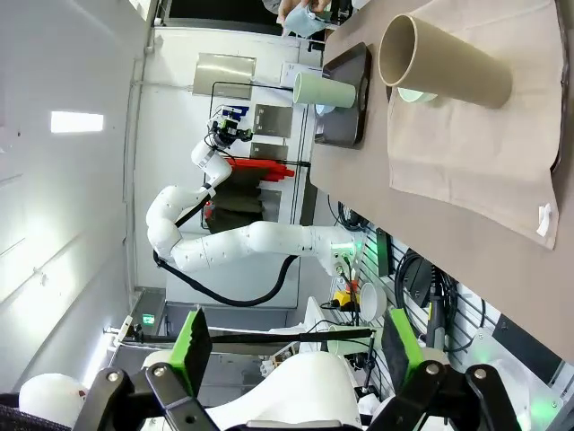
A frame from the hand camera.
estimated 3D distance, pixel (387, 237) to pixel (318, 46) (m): 3.30
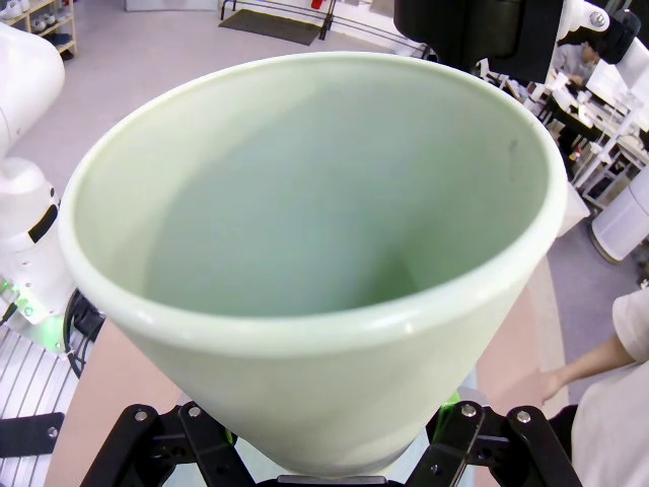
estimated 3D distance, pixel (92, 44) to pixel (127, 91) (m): 1.05
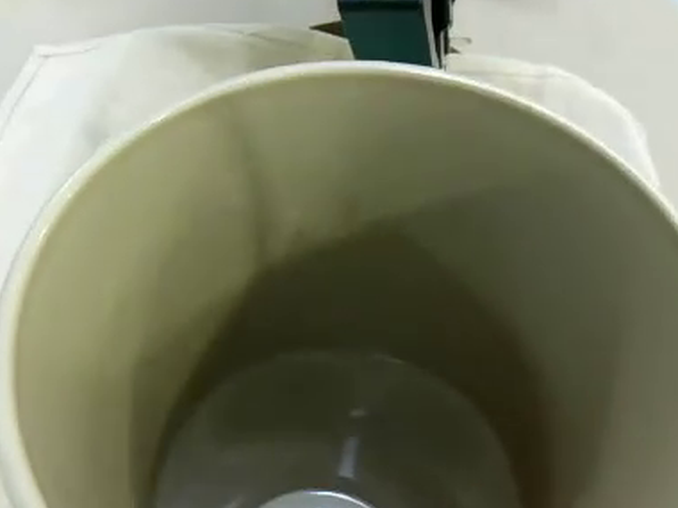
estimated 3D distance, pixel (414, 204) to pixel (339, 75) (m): 0.03
